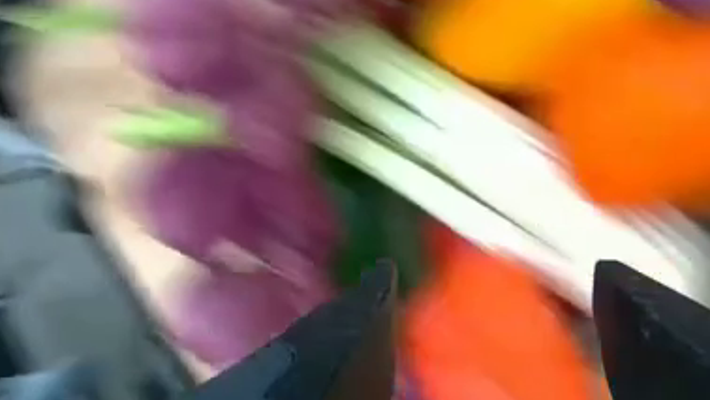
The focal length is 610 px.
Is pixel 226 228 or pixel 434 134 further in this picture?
pixel 226 228

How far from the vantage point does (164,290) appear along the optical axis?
57.2cm

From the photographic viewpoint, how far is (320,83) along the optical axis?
0.292 metres

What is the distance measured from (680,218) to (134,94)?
49.4cm

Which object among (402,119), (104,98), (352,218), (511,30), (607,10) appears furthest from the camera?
(104,98)

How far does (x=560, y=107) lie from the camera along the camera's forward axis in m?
0.225

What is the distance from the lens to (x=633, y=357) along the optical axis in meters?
0.084

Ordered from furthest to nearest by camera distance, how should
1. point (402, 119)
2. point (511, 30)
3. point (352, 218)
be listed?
point (352, 218) → point (402, 119) → point (511, 30)

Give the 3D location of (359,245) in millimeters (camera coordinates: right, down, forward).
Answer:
(4, 22, 300)

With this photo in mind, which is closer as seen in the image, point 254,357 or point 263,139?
point 254,357

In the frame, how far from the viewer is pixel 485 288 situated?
254mm

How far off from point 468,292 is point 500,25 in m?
0.113

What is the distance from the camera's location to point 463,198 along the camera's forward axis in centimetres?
25.8

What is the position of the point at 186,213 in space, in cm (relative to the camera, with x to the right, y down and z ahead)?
(-7.2, 0.6, 28.1)

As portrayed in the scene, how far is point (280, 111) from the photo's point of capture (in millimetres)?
287

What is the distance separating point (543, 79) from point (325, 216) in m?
0.124

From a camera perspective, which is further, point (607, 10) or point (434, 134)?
point (434, 134)

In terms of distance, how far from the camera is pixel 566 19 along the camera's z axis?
22.0 cm

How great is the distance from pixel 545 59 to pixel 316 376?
19.6cm

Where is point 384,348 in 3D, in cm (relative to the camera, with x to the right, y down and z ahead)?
(0.5, 2.2, 9.0)

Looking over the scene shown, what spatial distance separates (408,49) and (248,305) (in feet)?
0.475

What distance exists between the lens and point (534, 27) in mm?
231

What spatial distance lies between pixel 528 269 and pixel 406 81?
9.7cm
